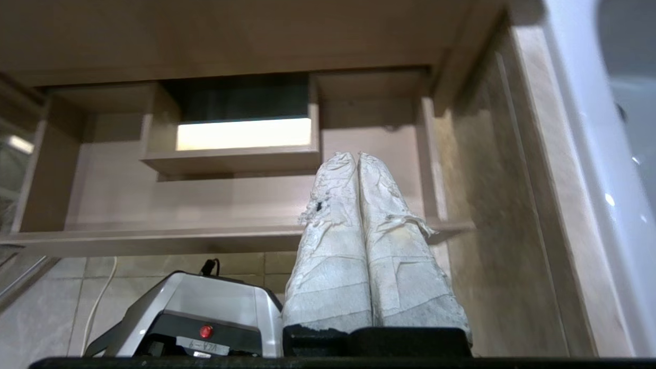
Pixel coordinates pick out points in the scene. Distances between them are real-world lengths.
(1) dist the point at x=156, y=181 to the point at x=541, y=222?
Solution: 87.2 centimetres
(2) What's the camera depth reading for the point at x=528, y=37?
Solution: 60.3 centimetres
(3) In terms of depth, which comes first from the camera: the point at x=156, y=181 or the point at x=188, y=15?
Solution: the point at x=188, y=15
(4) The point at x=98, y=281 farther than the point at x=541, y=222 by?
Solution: 51.7 centimetres
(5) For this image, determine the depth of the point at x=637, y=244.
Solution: 45.4 centimetres
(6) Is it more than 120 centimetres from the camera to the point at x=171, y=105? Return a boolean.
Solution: false
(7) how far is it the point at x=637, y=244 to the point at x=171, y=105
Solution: 98.7 centimetres
